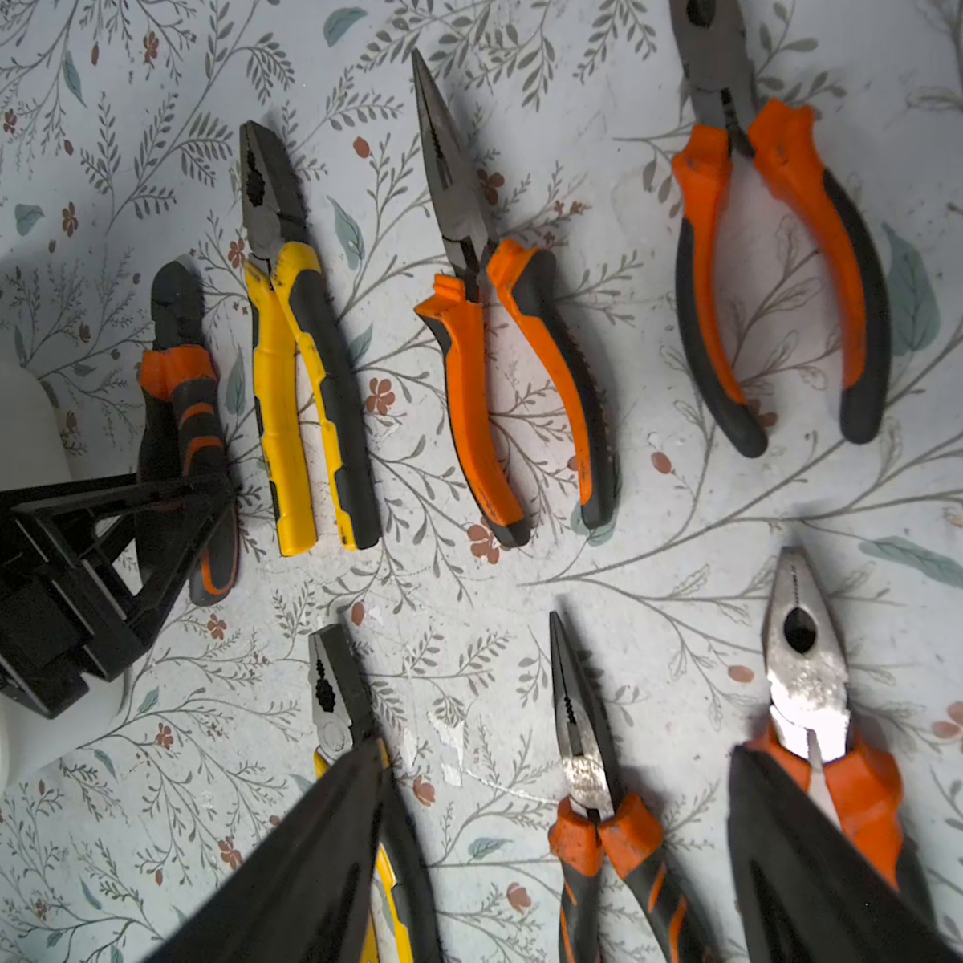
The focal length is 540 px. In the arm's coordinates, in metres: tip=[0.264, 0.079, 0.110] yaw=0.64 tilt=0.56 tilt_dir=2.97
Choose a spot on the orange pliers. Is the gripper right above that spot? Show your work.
Orange pliers: pixel (773, 132)
Going straight down, the gripper lands at: (679, 608)
Error right in the picture ≈ 0.028 m
Error up in the picture ≈ 0.134 m
Picture right, in the arm's axes = (cos(yaw), sin(yaw)) = (cos(0.64), sin(0.64)) = (0.802, 0.597)
Picture up, in the arm's axes = (-sin(yaw), cos(yaw)) = (-0.597, 0.802)
Move = error right × picture right + error up × picture up = 0.028 × (0.802, 0.597) + 0.134 × (-0.597, 0.802) = (-0.058, 0.124) m
Goal = tip + move = (0.264, 0.079) + (-0.058, 0.124) = (0.206, 0.203) m
Length of the move = √((-0.058)² + 0.124²) = 0.137 m
Lined up (within 0.02 m)? 0.137 ≥ 0.02, so no
